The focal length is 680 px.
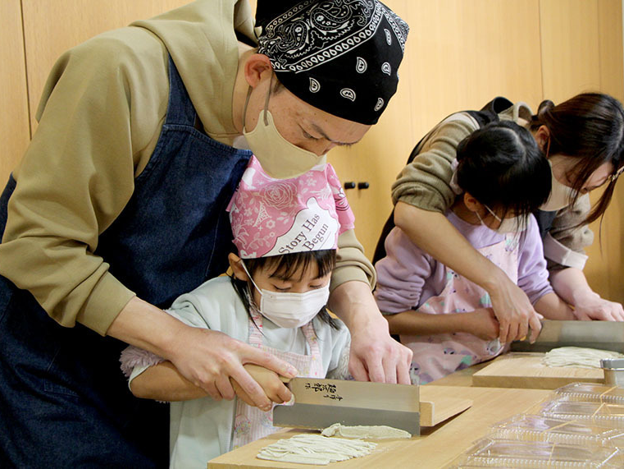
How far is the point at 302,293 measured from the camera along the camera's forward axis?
1.30 metres

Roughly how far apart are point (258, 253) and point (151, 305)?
264 mm

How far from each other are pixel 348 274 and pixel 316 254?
148mm

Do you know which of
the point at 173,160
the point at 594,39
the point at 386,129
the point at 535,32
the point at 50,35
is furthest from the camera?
the point at 594,39

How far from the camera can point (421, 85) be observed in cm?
319

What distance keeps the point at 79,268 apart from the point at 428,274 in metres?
1.18

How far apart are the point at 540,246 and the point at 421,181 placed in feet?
1.82

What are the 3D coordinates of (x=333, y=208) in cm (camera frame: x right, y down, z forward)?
(4, -5, 137)

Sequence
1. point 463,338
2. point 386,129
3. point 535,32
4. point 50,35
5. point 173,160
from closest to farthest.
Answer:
point 173,160 → point 50,35 → point 463,338 → point 386,129 → point 535,32

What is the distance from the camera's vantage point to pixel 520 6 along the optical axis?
13.5 feet

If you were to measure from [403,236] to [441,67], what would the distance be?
1588 mm

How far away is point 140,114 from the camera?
106 centimetres

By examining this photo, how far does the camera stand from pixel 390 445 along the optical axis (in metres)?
1.08

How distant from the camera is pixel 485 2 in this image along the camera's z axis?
3722 millimetres

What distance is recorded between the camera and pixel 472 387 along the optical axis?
1.62 m

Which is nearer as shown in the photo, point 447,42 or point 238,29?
point 238,29

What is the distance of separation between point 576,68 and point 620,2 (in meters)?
1.12

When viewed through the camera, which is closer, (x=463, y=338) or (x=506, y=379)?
(x=506, y=379)

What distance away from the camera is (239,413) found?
1.29m

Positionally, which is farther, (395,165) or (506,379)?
(395,165)

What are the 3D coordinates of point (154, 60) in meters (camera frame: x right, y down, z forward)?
(-0.25, -0.28, 1.10)

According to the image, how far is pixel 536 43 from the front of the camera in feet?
14.3

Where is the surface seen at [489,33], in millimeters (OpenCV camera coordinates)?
(981, -1107, 3763)
